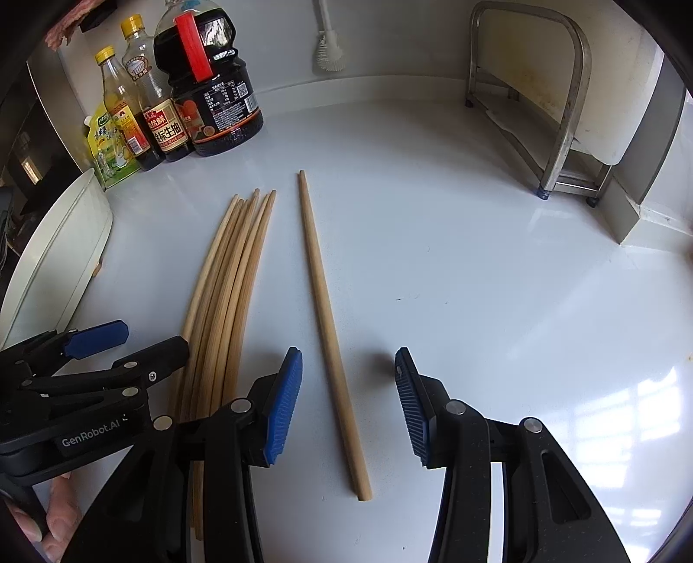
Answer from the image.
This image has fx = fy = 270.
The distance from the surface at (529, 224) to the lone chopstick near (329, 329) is 166 millimeters.
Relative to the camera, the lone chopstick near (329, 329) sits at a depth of 140 millimeters.
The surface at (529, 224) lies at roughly 163 millimeters from the camera.
